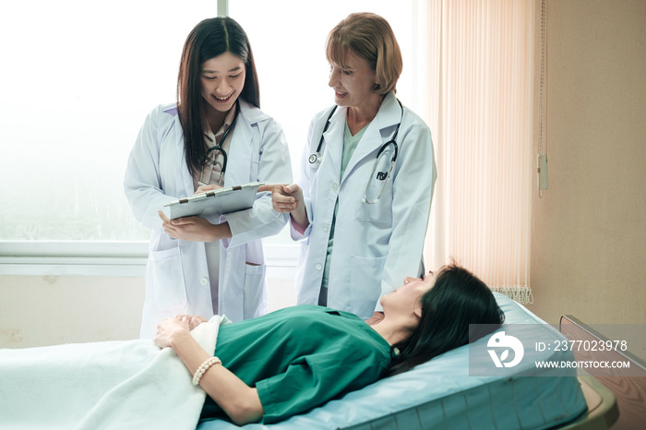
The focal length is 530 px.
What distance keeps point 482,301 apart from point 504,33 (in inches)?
68.2

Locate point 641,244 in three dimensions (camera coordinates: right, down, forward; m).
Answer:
(1.64, 0.15, 2.72)

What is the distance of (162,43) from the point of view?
2947mm

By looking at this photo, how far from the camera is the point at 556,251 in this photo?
2779 millimetres

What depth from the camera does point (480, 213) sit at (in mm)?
2715

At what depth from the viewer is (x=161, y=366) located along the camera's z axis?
50.4 inches

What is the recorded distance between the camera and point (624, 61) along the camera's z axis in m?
2.67

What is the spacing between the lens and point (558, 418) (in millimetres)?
1194

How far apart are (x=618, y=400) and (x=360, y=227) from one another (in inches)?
34.1

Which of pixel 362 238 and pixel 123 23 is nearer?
pixel 362 238

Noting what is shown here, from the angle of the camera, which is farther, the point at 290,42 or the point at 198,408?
the point at 290,42

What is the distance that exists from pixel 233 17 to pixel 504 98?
4.96ft

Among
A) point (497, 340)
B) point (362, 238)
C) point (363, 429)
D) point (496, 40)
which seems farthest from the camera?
point (496, 40)

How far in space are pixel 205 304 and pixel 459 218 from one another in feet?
4.74

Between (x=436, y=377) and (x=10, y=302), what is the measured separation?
2721 millimetres

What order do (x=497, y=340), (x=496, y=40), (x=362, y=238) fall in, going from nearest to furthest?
(x=497, y=340) → (x=362, y=238) → (x=496, y=40)

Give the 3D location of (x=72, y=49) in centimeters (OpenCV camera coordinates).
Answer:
(-142, -94, 300)

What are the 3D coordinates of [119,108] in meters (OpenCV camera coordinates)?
(-1.16, -0.61, 3.01)

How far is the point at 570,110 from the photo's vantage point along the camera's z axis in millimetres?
2717

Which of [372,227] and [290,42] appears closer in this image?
[372,227]

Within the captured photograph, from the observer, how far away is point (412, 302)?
1.48 meters

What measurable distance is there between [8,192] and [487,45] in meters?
2.83

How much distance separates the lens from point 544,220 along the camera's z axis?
278cm
